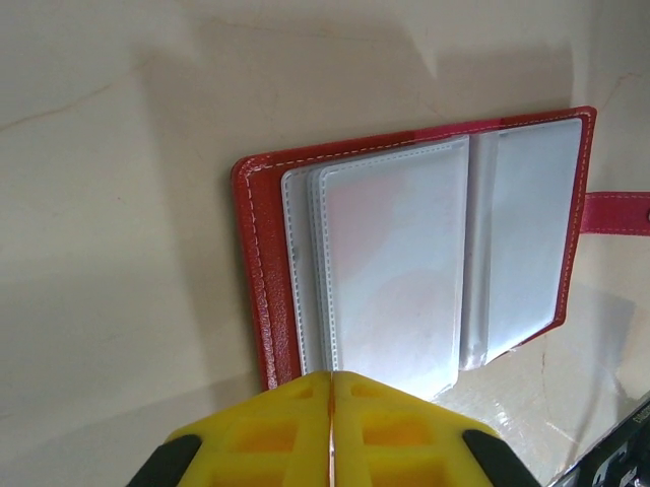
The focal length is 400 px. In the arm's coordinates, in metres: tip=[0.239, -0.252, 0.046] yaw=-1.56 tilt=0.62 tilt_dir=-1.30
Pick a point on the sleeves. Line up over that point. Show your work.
Sleeves: at (396, 264)
Going straight down, the gripper lands at: (287, 350)
Error right in the picture ≈ 0.036 m
Error up in the picture ≈ 0.019 m
Picture right, in the arm's axes = (cos(yaw), sin(yaw)) = (cos(-1.56), sin(-1.56)) = (0.011, -1.000)
Picture up, in the arm's axes = (-sin(yaw), cos(yaw)) = (1.000, 0.011)
Move = error right · picture right + error up · picture up = 0.036 · (0.011, -1.000) + 0.019 · (1.000, 0.011) = (0.019, -0.036) m
Goal = tip + move = (0.239, -0.252) + (0.019, -0.036) = (0.258, -0.288) m
Distance to move = √(0.019² + (-0.036)²) = 0.041 m
Lined up before the move (within 0.02 m)? 0.041 ≥ 0.02, so no
